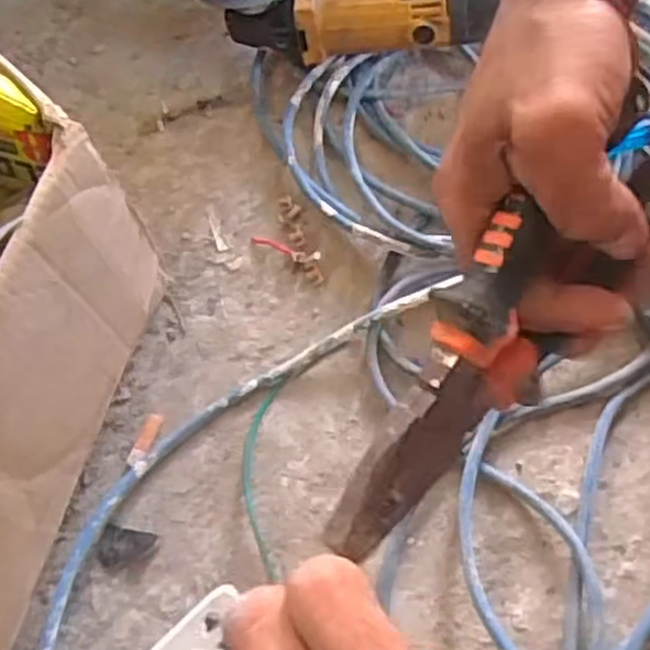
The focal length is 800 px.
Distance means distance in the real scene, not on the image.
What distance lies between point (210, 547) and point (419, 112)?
0.38m

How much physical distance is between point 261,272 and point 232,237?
39 millimetres

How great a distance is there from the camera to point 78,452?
533mm

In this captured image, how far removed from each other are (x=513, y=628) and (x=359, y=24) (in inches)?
17.64

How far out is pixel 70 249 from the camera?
444 mm

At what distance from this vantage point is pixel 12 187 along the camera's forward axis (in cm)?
49.4

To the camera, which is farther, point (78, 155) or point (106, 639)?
point (106, 639)

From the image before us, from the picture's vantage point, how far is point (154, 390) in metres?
0.59

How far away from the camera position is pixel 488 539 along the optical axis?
21.60 inches

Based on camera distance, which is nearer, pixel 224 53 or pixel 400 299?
pixel 400 299

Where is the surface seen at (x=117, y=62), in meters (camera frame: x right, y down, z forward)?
(-0.189, -0.241, 0.700)

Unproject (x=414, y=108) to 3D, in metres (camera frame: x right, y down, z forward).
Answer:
(0.077, -0.189, 0.665)

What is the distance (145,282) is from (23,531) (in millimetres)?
165

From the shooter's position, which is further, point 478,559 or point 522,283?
point 478,559

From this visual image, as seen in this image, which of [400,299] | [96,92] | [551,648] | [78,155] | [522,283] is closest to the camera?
[522,283]

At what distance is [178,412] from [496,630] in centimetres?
24.8

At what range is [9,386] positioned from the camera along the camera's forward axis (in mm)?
421

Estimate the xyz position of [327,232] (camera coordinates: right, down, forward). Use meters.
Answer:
(0.002, -0.077, 0.633)

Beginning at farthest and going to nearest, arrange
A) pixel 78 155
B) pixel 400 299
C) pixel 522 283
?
pixel 400 299
pixel 78 155
pixel 522 283

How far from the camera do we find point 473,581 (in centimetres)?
52.0

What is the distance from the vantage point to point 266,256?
2.036ft

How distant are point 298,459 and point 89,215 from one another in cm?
22.3

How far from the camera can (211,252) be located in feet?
2.05
